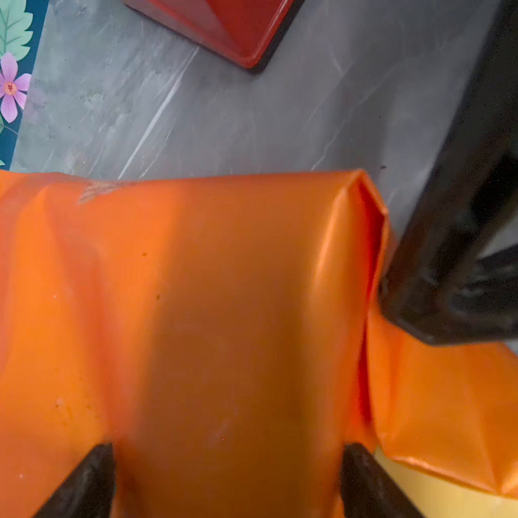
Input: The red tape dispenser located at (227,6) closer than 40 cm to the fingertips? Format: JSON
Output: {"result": true}
